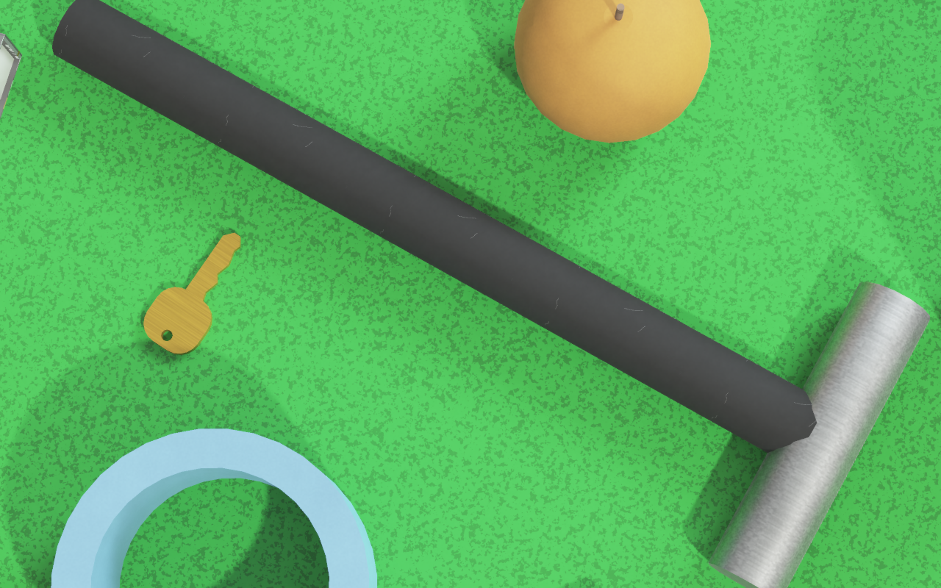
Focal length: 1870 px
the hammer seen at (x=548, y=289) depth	63 cm
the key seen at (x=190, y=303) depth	65 cm
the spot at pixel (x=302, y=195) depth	66 cm
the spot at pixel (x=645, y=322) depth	63 cm
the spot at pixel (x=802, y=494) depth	62 cm
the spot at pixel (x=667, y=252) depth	66 cm
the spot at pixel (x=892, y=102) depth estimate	67 cm
